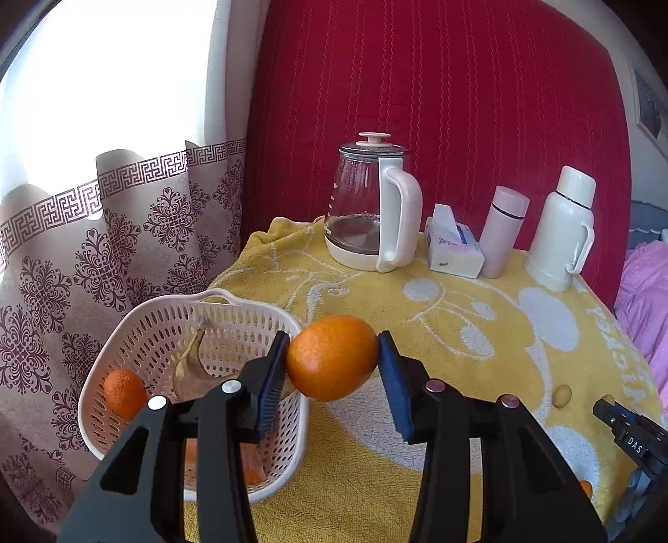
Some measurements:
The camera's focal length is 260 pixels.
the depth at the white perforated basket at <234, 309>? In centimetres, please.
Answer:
21.2 centimetres
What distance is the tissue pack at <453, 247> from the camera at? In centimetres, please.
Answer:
38.2 centimetres
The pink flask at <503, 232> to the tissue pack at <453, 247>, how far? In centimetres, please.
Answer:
9.4 centimetres
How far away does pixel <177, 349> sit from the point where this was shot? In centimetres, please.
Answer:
21.3 centimetres
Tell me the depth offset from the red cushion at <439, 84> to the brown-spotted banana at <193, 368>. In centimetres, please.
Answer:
-46.1 centimetres
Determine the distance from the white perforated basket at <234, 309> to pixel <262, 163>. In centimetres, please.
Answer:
75.0 centimetres
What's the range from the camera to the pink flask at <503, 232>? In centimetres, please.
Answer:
35.0 centimetres
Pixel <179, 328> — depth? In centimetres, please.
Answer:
21.4 centimetres
